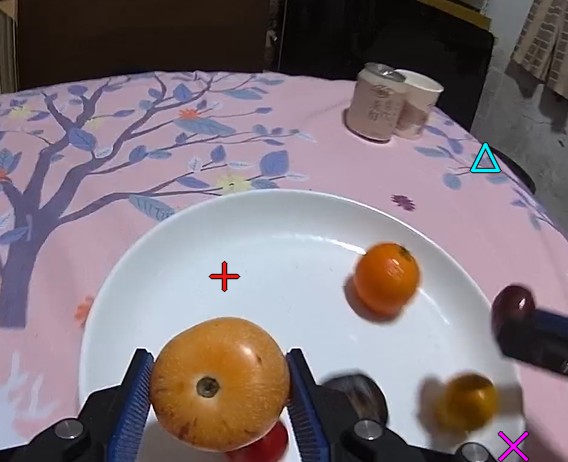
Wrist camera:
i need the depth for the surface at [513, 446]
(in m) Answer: 0.157m
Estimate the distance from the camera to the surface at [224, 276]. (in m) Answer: 0.231m
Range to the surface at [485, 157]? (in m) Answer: 0.512m
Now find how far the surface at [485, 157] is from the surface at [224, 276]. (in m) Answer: 0.476m
